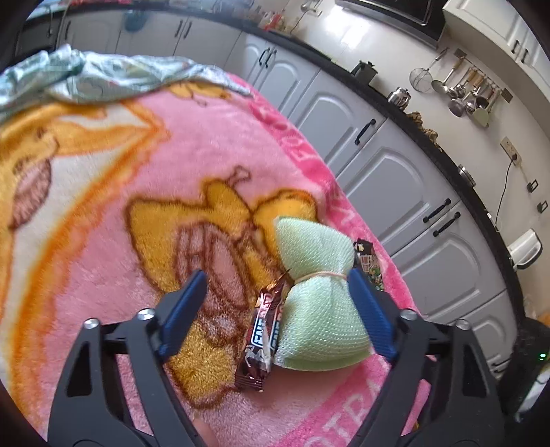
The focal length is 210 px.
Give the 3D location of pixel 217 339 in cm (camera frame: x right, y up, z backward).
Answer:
(-3.7, -7.9, -11.8)

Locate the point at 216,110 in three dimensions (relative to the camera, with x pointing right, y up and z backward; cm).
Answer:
(-9.4, 17.4, -30.0)

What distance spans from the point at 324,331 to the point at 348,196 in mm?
773

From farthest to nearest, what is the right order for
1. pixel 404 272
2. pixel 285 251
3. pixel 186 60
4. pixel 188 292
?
1. pixel 404 272
2. pixel 186 60
3. pixel 285 251
4. pixel 188 292

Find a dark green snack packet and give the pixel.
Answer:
(370, 263)

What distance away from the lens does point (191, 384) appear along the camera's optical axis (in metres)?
0.090

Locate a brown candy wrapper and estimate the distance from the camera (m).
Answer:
[263, 339], 0.116 m

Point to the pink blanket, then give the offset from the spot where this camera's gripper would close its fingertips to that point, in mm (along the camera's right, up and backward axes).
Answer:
(213, 151), offset (-71, 113, -101)

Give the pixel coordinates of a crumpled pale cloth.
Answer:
(103, 79)

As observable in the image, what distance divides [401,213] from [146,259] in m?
0.777

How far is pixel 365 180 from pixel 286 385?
0.775 meters

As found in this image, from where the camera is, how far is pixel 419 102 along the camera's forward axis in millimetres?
895

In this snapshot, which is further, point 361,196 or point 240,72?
point 240,72

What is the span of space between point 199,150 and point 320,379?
25.5 cm

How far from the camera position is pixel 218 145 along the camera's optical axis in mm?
242

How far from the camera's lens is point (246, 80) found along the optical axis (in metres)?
1.131

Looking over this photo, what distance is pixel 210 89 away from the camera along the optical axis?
13.63 inches

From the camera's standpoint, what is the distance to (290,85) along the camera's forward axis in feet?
2.989

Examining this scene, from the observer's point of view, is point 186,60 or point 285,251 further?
point 186,60

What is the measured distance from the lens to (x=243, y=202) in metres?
0.205

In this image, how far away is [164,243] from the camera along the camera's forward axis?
0.458 ft
